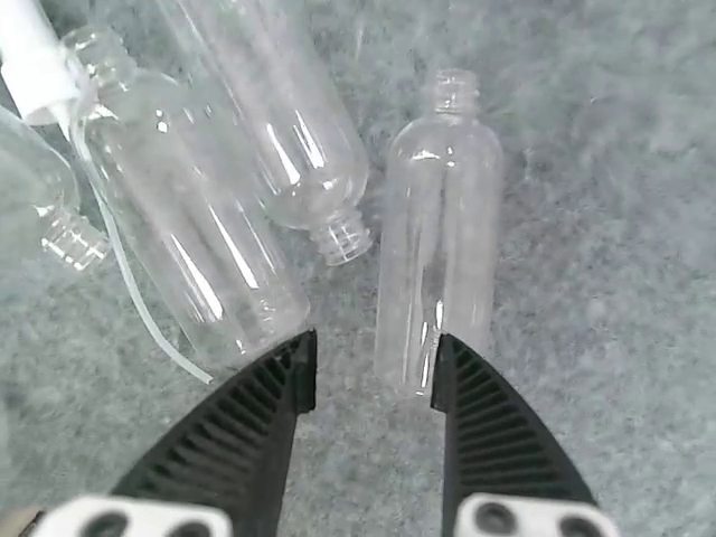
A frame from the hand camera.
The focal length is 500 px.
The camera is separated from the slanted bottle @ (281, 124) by 20.1 cm.
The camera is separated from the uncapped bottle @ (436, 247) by 21.3 cm.
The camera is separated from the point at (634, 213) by 23.2 cm.
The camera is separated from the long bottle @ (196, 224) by 19.8 cm.
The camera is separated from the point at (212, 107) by 19.6 cm.
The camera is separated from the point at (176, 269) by 19.8 cm.
